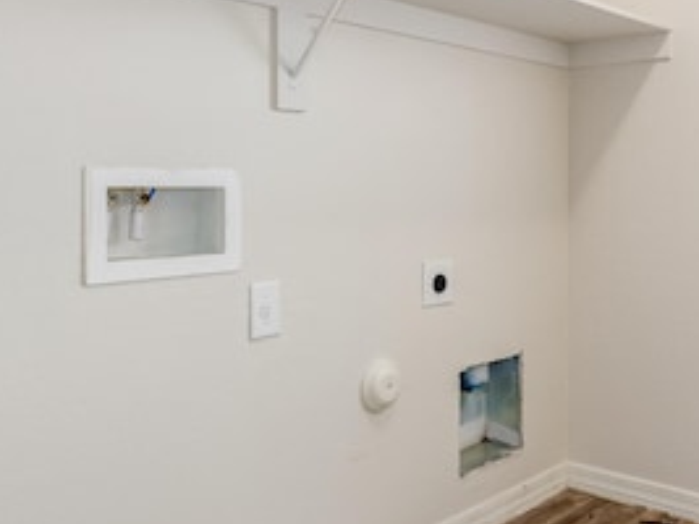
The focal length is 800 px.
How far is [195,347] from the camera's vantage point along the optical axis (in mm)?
1894

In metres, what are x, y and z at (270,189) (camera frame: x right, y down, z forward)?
(-0.18, -0.18, 1.98)

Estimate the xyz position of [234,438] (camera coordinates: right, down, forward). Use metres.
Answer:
(-0.25, 0.40, 1.97)

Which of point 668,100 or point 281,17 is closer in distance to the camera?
point 281,17

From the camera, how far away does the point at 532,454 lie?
2793mm

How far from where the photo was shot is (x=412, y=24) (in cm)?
222

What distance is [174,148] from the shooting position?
1811 mm

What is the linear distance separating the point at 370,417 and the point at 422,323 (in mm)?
311

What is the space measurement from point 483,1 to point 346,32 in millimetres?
398

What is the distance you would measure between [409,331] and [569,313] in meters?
0.83

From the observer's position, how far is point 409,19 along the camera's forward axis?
2210mm

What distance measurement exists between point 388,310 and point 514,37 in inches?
39.6

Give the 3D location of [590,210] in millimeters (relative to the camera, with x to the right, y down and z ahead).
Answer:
(871, -183, 2770)

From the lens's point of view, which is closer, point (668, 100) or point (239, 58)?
point (239, 58)

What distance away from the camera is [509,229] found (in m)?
2.62

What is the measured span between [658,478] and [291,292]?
58.6 inches

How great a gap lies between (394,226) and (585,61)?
1039mm

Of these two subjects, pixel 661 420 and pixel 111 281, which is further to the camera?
pixel 661 420

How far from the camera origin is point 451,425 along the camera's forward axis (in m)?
2.48

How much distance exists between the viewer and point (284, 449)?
6.80 ft

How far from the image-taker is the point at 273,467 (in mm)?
2054
